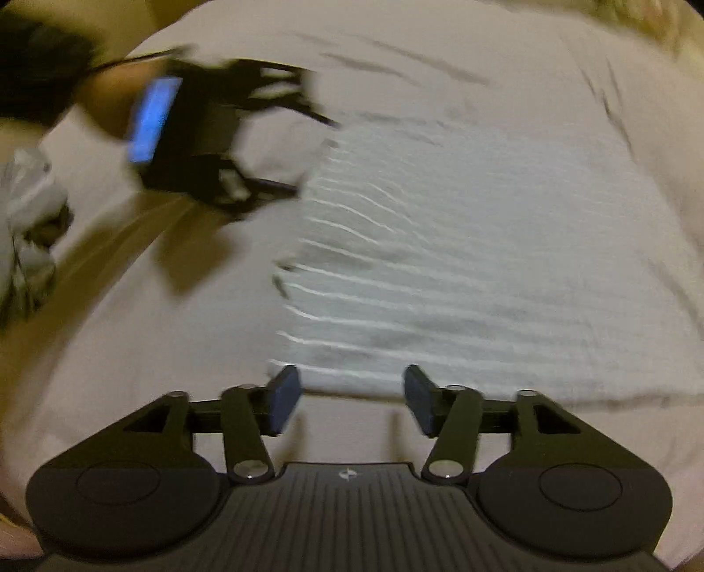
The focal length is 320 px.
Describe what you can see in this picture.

A grey cloth with thin white stripes lies on a pale sheet in front of my black gripper, while another dark gripper-like device reaches in from the upper left.

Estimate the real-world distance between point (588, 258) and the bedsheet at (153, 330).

~454 millimeters

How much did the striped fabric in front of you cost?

I can't tell its price.

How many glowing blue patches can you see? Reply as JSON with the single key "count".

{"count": 1}

